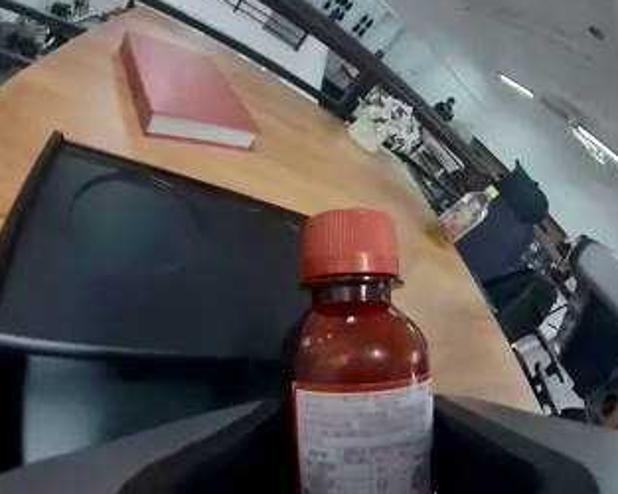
How much distance separates the camera from the small bottle located at x=360, y=419?
6.6 centimetres.
Who's closer to the camera, point x=579, y=44 or point x=364, y=232?
Point x=364, y=232.
how far is it point x=457, y=36 to the small bottle located at x=360, y=419
681.3 centimetres.
Point x=463, y=58 — depth?
493.4 centimetres.
Please tell me whether point x=449, y=332 or point x=457, y=36 is farther from the camera.
Point x=457, y=36.
